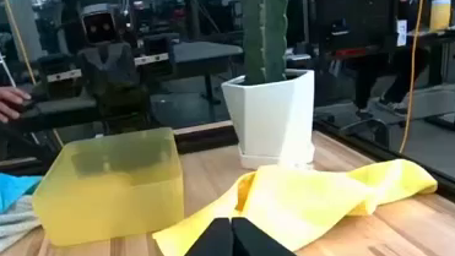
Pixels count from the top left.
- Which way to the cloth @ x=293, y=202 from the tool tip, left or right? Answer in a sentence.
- Relative to the gripper, the cloth @ x=293, y=202 is on the right.
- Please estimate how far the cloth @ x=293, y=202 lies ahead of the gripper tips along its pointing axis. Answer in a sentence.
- Looking down the gripper's axis, the fingertips are behind the cloth @ x=293, y=202 by 314 mm.
